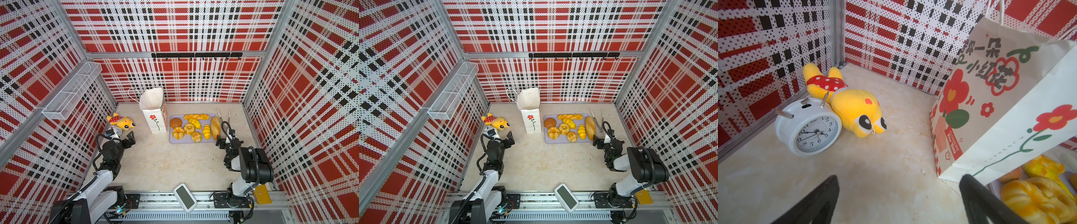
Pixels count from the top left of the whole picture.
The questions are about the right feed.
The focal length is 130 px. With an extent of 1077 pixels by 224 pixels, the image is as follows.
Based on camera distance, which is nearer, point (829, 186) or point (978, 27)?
point (829, 186)

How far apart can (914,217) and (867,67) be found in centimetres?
50.0

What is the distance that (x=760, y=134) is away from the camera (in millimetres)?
227

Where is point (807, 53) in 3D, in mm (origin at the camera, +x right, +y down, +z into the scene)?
(-271, -158, 367)

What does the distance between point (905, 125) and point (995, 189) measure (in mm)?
255

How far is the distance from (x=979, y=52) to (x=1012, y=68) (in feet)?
0.253

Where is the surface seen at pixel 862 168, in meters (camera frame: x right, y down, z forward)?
(-0.072, 0.104, 0.241)

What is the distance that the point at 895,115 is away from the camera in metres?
0.372

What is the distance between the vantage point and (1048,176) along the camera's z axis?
333 mm

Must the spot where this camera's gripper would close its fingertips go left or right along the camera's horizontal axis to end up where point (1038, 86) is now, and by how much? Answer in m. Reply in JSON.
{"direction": "right", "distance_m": 0.146}

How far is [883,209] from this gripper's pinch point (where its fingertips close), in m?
0.154

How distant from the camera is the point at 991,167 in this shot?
0.230 metres

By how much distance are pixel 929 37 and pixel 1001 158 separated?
1.317 ft

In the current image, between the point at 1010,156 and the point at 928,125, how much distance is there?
0.206 metres

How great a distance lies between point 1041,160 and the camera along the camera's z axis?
38.0 centimetres

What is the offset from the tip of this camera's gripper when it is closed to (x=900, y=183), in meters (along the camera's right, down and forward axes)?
(0.000, 0.080, 0.149)

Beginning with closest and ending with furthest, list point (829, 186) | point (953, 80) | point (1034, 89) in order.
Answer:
point (829, 186) → point (1034, 89) → point (953, 80)

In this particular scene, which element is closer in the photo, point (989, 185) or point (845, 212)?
point (845, 212)

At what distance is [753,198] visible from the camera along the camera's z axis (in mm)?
171

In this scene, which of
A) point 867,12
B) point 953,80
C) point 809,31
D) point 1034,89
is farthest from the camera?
point 867,12

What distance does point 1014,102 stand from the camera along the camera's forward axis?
0.488 ft

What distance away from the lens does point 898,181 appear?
0.245 meters

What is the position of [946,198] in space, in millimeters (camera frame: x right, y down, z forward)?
(93, 163, 251)

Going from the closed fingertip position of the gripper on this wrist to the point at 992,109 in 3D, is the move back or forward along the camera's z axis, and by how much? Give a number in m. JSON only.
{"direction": "forward", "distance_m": 0.081}

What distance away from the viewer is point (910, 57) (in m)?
0.498

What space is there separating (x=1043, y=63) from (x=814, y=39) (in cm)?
49.8

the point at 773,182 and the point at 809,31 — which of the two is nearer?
the point at 773,182
